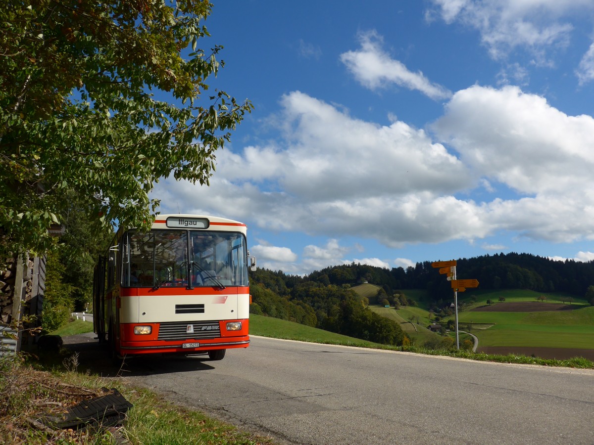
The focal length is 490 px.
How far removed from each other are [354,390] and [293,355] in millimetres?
5763

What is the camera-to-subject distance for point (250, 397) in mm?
7102

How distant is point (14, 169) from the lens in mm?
6926

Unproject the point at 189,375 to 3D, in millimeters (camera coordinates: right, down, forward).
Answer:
(-2053, 2934, 9383)

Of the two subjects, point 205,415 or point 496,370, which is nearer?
point 205,415

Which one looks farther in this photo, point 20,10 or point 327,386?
point 327,386

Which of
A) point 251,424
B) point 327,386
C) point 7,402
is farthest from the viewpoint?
point 327,386

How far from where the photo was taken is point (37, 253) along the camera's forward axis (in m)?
8.50

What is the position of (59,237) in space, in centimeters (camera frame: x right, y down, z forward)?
(-440, 27, 909)

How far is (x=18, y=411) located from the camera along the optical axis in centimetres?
420

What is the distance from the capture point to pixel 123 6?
18.0ft

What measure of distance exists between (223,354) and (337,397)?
506 centimetres

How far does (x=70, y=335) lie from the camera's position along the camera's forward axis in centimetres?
2381

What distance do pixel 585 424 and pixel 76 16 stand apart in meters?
7.05

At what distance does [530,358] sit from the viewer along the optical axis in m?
11.5

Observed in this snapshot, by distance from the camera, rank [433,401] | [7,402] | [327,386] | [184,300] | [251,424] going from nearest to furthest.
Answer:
[7,402], [251,424], [433,401], [327,386], [184,300]

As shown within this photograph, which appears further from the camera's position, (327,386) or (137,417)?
(327,386)

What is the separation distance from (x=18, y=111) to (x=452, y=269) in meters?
12.2

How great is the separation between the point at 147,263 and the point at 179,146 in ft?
11.4

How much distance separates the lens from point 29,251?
26.7 feet

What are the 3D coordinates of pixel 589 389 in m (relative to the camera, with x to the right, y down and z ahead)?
(4.35, 2.49, 7.29)

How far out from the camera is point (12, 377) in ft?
15.2

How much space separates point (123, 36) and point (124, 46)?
11cm
